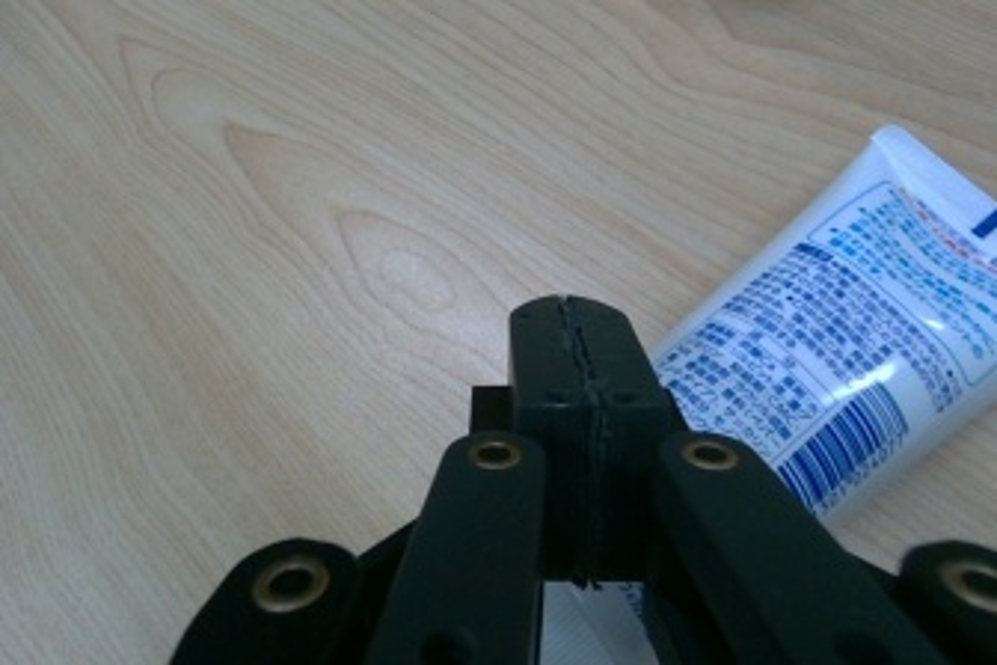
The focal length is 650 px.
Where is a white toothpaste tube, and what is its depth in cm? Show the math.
Location: (909, 301)
Edge pixels: (784, 231), (964, 420)
Apparent size = √((964 − 784)² + (420 − 231)²) = 261 px
Real size ≈ 4.9 cm
Depth = focal length × real size / apparent size = 650 × 4.9 / 261 = 12.2 cm
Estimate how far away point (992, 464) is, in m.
0.126
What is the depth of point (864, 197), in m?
0.145
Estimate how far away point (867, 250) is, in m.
0.128
